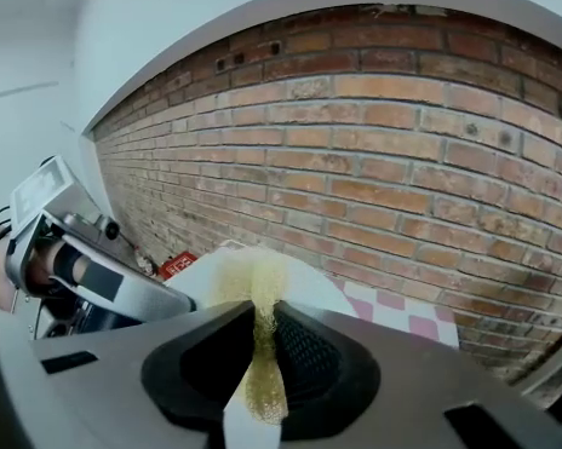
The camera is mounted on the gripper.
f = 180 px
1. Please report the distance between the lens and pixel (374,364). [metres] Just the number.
0.046
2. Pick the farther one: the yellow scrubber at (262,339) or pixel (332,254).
pixel (332,254)
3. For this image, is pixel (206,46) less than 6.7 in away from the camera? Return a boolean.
False
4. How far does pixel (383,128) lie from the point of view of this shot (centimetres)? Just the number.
34.0
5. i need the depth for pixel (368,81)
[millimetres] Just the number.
309
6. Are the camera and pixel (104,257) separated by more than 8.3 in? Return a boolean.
False
